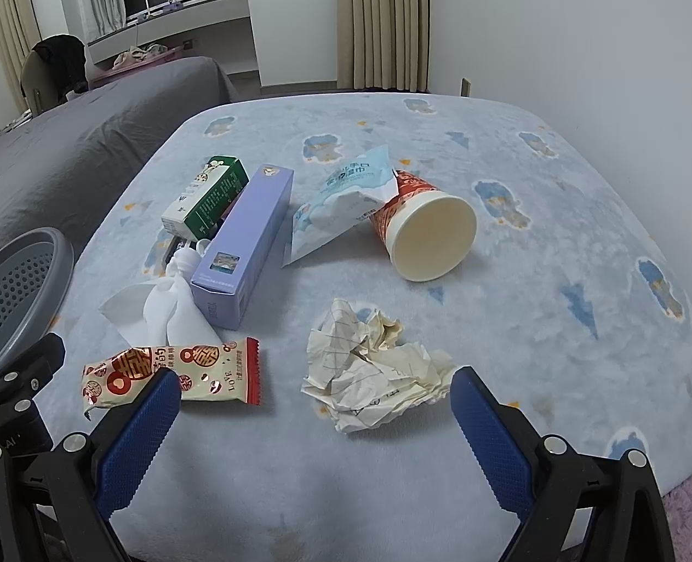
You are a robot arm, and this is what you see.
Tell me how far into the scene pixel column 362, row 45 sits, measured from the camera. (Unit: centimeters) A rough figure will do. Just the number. 159
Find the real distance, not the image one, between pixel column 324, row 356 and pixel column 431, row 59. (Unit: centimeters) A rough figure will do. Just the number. 198
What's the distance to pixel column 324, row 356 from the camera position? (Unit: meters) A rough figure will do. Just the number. 0.17
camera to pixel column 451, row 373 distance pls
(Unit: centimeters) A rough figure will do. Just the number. 18
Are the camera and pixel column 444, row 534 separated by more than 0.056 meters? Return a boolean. True
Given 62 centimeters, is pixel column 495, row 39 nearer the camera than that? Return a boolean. False
